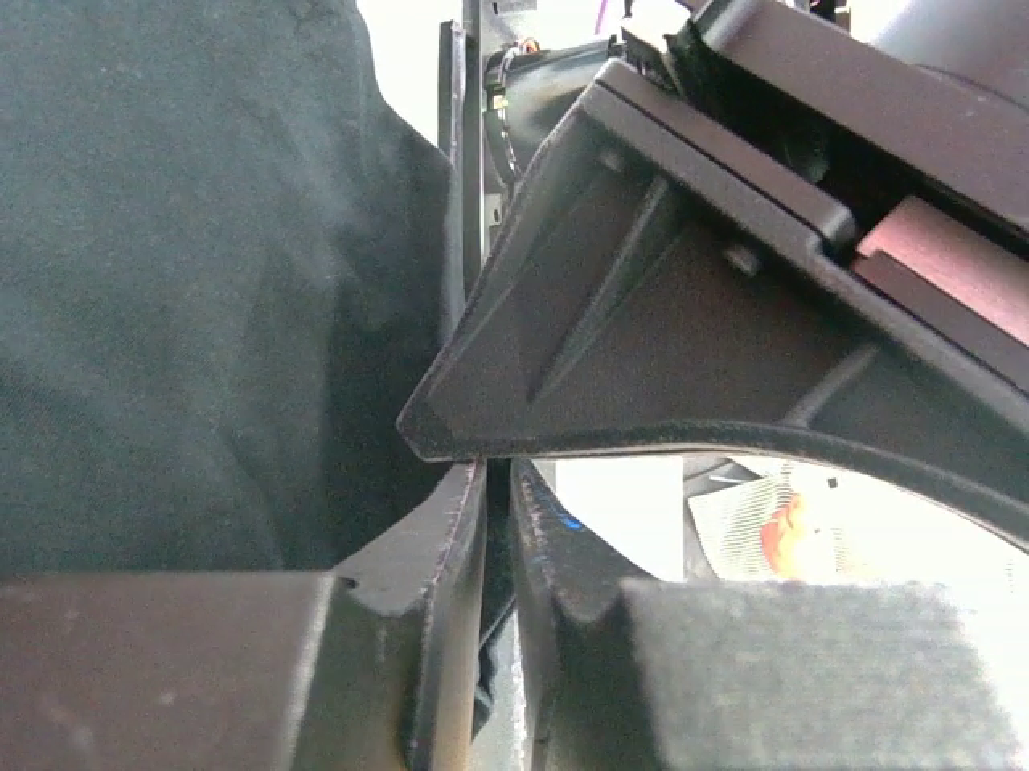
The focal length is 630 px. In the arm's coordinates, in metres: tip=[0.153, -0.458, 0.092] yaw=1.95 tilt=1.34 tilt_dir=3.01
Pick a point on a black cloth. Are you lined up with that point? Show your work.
Black cloth: pixel (222, 212)
Spot straight below the gripper: (276, 468)
Gap right in the image ≈ -0.027 m
Gap up in the image ≈ 0.066 m
Image right, in the arm's axes = (cos(yaw), sin(yaw)) = (cos(1.95), sin(1.95)) = (-0.370, 0.929)
Image up, in the arm's axes = (-sin(yaw), cos(yaw)) = (-0.929, -0.370)
Move = gap right * image right + gap up * image up = -0.027 * (-0.370, 0.929) + 0.066 * (-0.929, -0.370) = (-0.051, -0.050) m
Target = tip + move = (0.153, -0.458) + (-0.051, -0.050) = (0.102, -0.508) m
Distance to move = sqrt((-0.051)^2 + (-0.050)^2) = 0.071 m
Lined up (within 0.02 m)? 0.071 >= 0.02, so no
